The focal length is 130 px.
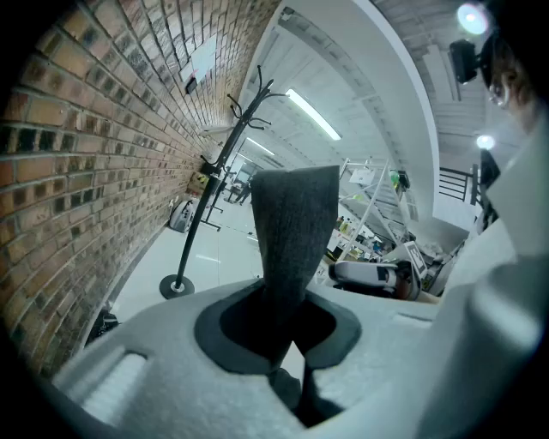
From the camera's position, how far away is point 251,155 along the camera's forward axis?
4460 mm

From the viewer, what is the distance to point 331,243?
4.492 feet

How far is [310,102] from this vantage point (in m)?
1.462

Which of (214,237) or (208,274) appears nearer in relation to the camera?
(208,274)

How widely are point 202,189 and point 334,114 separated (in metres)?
2.735

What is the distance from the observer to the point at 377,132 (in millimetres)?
1498

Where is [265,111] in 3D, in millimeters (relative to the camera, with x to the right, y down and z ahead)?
(-227, -2753, 2794)

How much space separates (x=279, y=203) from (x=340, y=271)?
0.466 ft

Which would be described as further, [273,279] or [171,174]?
[171,174]

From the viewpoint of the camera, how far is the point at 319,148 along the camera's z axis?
333.4 cm

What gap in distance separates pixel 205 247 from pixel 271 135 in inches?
149.32

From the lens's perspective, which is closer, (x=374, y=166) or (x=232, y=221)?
(x=374, y=166)

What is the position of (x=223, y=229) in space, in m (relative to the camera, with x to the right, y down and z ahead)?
(-1.042, 0.232, 2.546)

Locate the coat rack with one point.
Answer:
(209,198)

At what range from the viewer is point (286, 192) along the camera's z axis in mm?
76

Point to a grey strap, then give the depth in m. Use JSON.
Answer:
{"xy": [295, 231], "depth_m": 0.076}

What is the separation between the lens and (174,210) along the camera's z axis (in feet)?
5.055

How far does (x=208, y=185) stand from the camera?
73.1 cm

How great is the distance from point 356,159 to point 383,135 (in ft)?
4.431
